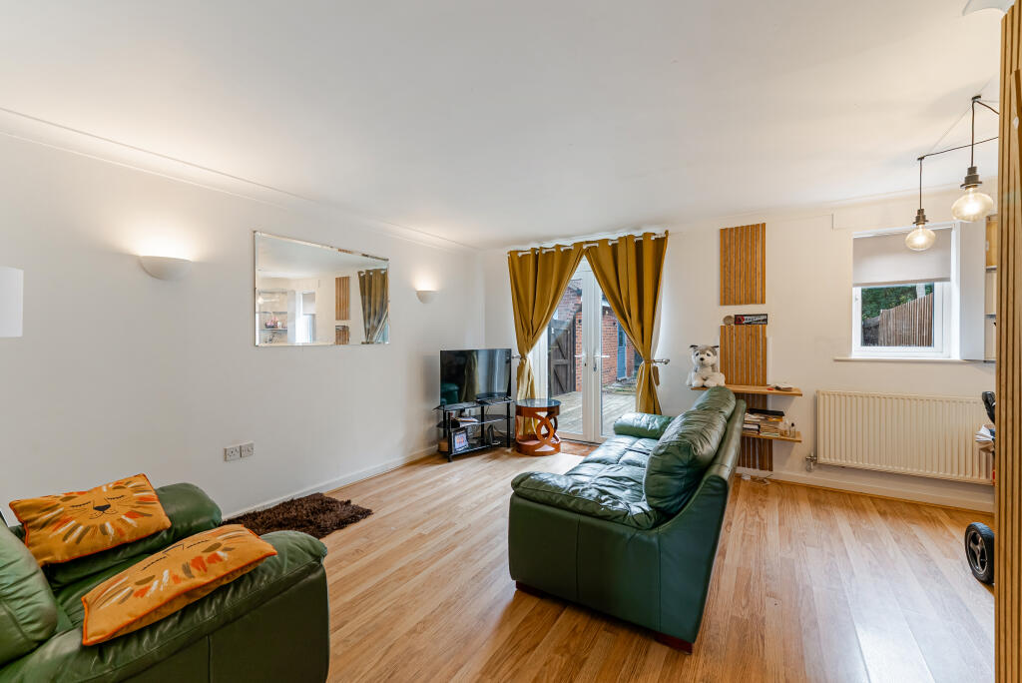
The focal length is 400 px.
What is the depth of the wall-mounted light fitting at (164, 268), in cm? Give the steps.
Opposite edges: (137, 259), (191, 263)
Real size ~ 32.4 cm
Apparent size = sqrt((191 - 137)**2 + (263 - 259)**2) = 54 px
Distance from the camera = focal length * real size / apparent size = 400 * 32.4 / 54 = 240.0 cm
